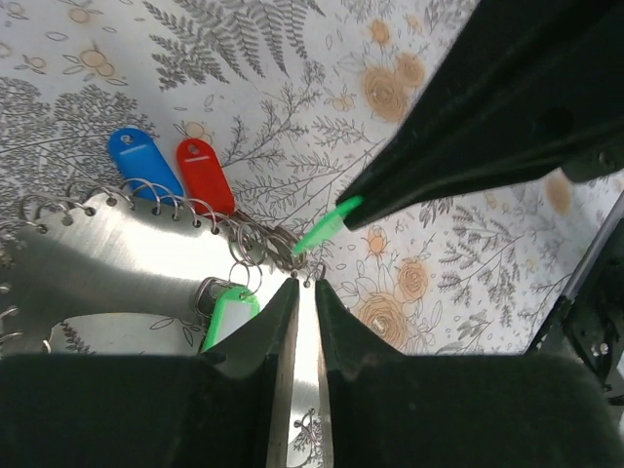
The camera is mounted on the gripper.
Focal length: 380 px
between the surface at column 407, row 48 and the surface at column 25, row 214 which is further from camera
surface at column 407, row 48
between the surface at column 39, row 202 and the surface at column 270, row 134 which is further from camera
surface at column 270, row 134
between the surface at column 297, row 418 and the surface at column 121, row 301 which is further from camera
surface at column 297, row 418
